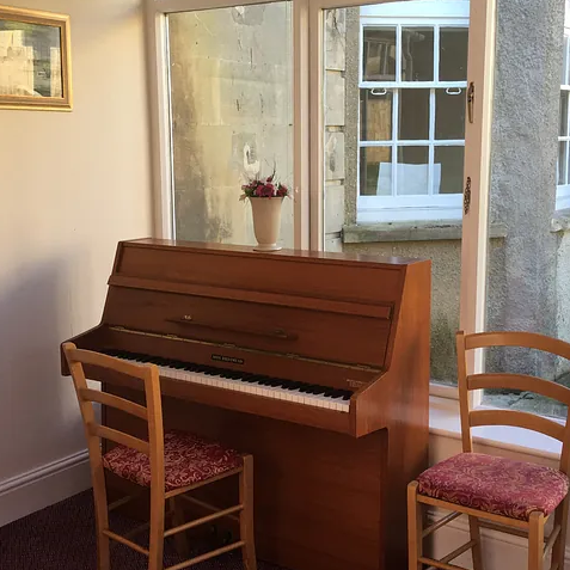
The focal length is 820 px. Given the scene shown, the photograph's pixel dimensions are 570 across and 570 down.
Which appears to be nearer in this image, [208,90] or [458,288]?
[458,288]

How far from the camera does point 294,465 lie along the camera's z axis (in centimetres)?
297

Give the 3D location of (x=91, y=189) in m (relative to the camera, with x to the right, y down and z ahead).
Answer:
(-0.87, -0.43, 3.74)

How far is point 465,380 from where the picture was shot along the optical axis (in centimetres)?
283

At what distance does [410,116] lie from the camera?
10.9 ft

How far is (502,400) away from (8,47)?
7.93 feet

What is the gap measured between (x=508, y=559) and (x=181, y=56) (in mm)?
2682

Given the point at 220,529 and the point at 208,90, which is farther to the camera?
the point at 208,90

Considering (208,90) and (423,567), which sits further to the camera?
(208,90)

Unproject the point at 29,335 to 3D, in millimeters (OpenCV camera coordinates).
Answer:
(-1089, 214, 3536)

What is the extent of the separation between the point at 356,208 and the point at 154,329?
3.31 feet

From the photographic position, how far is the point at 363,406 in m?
2.52

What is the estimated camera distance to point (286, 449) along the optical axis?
2.99 meters

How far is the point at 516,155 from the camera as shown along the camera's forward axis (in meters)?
3.09

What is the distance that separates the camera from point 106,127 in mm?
3794

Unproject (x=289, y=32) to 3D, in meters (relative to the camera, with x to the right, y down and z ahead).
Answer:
(0.02, -1.12, 3.65)

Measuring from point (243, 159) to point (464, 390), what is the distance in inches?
65.6

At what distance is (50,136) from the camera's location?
3534mm

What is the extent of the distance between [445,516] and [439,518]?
25mm

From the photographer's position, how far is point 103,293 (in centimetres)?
386

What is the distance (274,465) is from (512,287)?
114 cm
